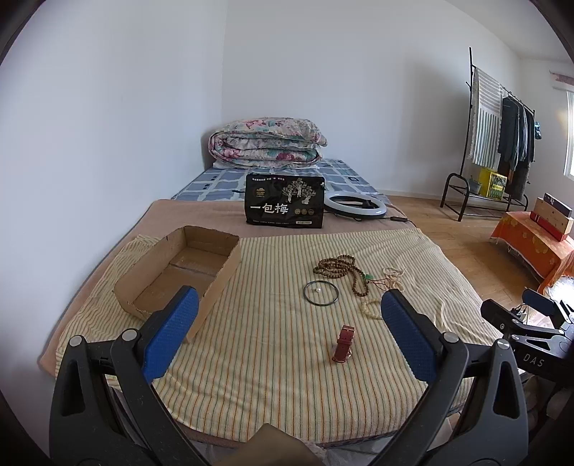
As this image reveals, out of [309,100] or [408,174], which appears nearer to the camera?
[309,100]

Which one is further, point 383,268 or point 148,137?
point 148,137

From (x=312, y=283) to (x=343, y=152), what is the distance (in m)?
1.65

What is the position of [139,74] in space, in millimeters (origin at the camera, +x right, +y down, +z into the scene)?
(-513, -524, 494)

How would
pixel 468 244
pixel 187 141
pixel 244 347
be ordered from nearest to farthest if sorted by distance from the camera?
pixel 244 347 → pixel 187 141 → pixel 468 244

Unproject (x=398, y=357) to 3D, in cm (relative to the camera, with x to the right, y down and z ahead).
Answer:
(18.1, 21.6, 28.3)

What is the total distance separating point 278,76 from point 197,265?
1691mm

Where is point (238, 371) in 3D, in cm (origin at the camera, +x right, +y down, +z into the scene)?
(-7.3, 21.5, 26.7)

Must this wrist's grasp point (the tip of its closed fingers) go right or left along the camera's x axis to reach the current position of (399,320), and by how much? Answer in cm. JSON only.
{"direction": "right", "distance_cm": 5.0}

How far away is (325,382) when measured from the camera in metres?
0.26

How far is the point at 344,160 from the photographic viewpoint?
1877 mm

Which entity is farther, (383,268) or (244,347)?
(383,268)

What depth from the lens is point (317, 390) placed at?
246mm

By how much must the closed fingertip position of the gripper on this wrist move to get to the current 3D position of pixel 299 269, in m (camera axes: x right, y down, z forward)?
(0.027, 0.063, 0.358)

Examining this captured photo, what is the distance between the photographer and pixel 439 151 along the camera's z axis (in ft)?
5.94

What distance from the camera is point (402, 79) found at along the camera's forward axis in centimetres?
150.5

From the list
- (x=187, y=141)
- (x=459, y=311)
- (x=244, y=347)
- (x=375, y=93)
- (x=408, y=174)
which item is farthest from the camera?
(x=408, y=174)

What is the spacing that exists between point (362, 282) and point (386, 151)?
5.827ft

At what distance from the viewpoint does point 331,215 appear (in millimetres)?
762

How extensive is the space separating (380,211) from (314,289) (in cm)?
45.3

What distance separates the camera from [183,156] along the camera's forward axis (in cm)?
102.1

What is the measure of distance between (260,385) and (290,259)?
31.1cm

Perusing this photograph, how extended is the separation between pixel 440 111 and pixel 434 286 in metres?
2.12

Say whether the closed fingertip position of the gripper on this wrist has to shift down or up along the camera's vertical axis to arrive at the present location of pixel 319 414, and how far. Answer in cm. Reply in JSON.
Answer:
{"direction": "down", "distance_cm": 21.3}

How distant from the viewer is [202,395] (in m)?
0.22

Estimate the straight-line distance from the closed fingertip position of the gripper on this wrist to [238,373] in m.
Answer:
0.24

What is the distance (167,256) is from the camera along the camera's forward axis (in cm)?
46.0
